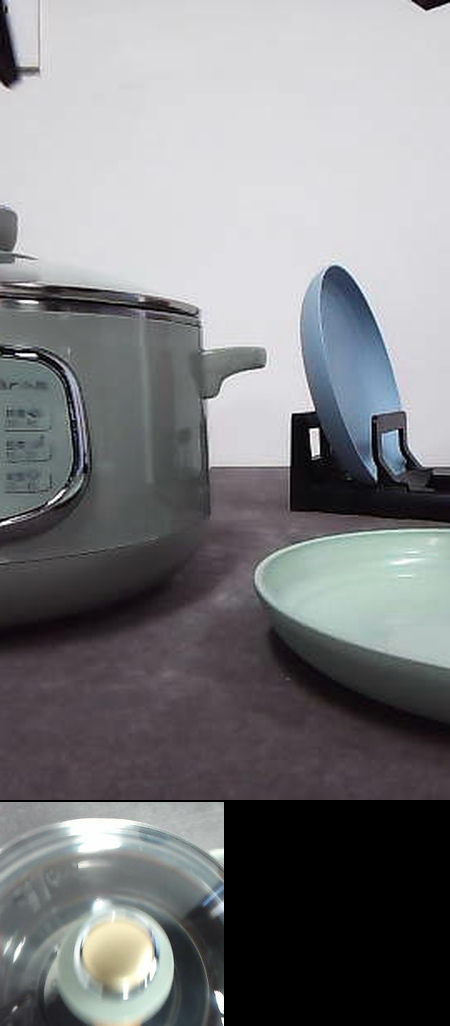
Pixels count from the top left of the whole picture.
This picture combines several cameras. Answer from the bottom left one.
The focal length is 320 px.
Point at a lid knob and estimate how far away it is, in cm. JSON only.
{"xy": [116, 957], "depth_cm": 17.1}
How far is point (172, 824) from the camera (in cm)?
43.8
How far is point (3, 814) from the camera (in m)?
0.410
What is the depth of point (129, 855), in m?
0.276
